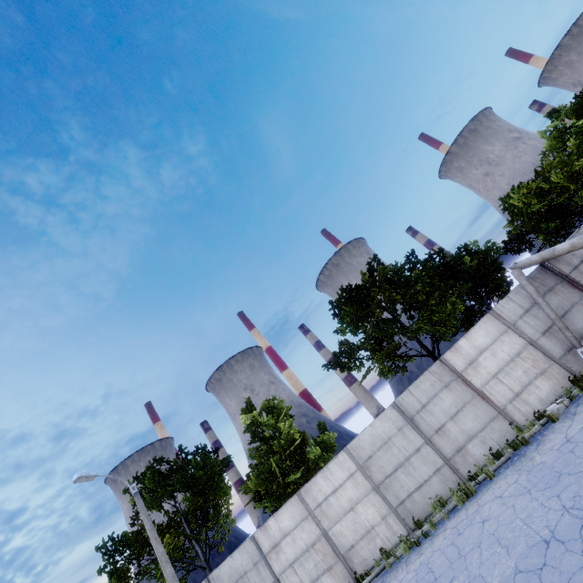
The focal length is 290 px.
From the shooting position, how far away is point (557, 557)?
5805 millimetres

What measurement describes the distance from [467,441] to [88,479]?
1627 cm

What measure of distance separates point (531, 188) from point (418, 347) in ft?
223

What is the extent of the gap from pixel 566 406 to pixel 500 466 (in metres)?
3.07

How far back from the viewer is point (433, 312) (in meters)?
17.1

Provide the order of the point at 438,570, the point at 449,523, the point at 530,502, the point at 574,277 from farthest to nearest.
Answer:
the point at 574,277, the point at 449,523, the point at 438,570, the point at 530,502

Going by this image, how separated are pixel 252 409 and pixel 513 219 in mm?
18549

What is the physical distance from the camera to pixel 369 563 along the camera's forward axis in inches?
453

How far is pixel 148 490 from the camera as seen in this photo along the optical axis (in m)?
18.1

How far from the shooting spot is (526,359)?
11703 millimetres

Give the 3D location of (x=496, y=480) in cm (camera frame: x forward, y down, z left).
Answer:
(977, 633, -688)

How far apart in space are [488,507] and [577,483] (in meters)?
2.87

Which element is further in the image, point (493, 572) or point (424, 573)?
point (424, 573)

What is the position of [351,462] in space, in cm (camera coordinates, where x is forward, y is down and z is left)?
(1266, 742, -259)

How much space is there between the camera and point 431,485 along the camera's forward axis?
11539 millimetres

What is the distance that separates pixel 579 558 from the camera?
5.45m

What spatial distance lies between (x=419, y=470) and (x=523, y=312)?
7.76 meters

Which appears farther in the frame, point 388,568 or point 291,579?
point 291,579

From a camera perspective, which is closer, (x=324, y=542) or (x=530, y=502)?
(x=530, y=502)

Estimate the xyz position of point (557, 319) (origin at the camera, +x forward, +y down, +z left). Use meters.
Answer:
(11.34, 1.08, -10.33)

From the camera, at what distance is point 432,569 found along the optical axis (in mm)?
8547

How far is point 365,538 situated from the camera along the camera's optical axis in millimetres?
11750

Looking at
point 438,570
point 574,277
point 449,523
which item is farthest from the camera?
point 574,277
